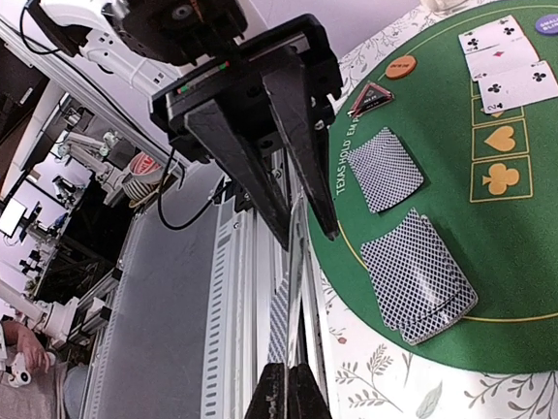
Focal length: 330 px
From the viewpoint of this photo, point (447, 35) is 0.386 meters away.
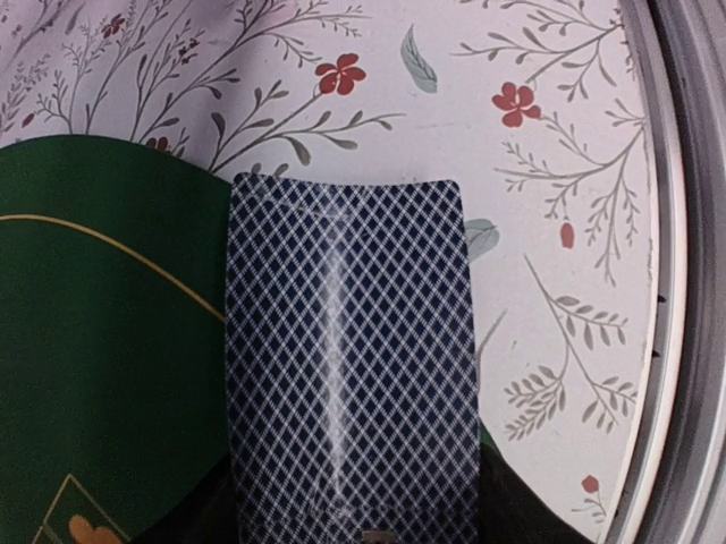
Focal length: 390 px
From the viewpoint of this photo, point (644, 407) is 0.126 meters away.
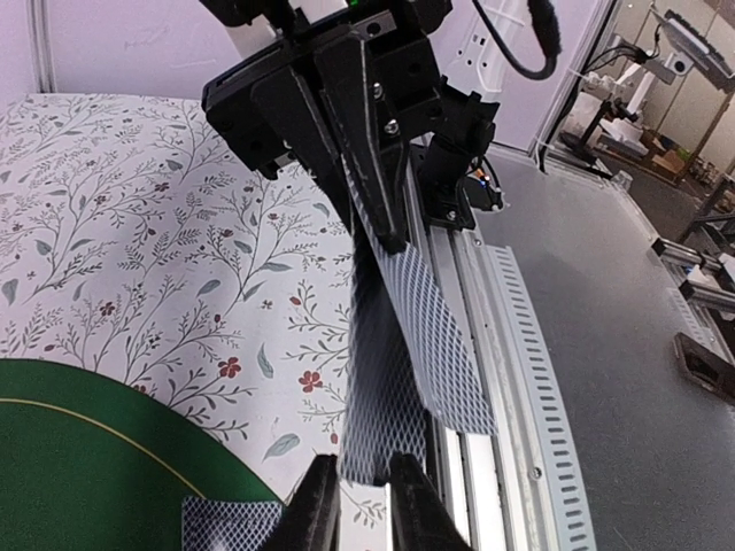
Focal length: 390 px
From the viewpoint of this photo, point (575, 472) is 0.271 meters away.
